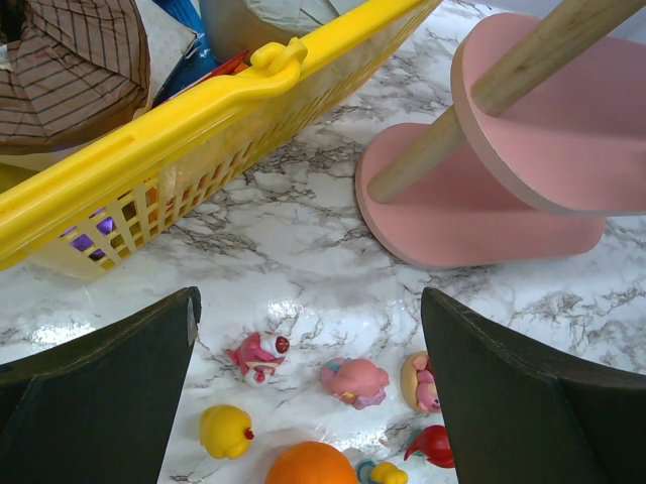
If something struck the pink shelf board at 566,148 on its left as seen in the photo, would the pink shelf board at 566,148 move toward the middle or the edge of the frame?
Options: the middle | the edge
the edge
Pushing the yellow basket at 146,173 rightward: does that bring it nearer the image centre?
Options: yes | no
yes
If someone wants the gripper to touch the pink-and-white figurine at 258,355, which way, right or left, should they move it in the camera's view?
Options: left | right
left
